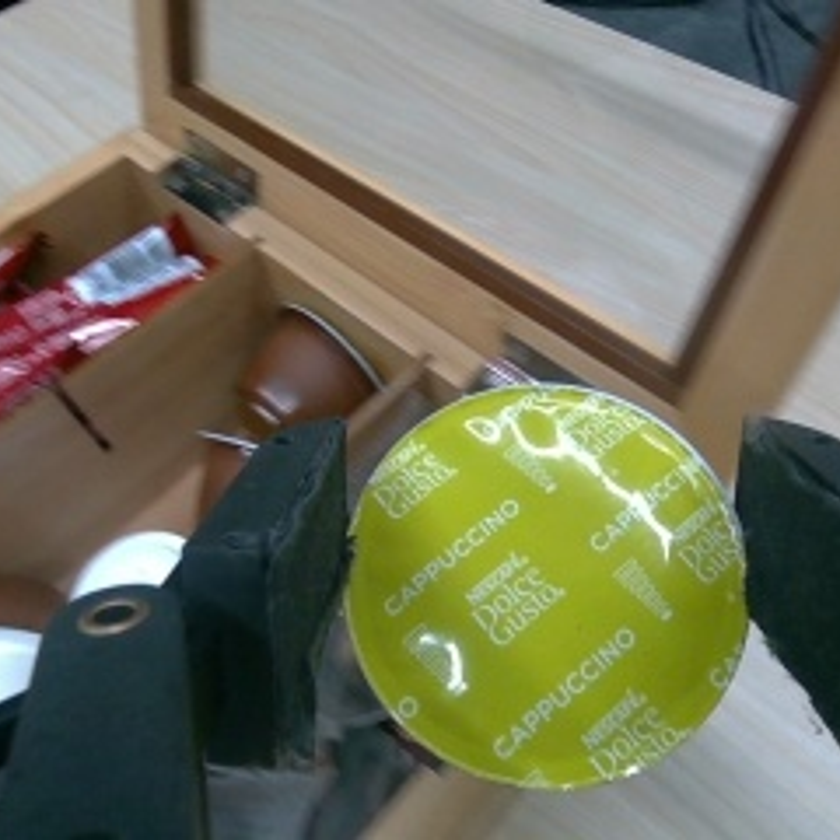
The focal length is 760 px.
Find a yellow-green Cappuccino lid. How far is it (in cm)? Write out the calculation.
Position in the image: (551, 621)
Edges: (547, 386), (547, 785)
Span in the image = 785 - 386 = 399 px
Physical span: about 4.5 cm
Distance = focal length * physical span / span in the image = 760 * 4.5 / 399 = 8.6 cm
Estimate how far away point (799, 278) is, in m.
0.141
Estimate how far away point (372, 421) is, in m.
0.191
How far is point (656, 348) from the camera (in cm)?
17.7
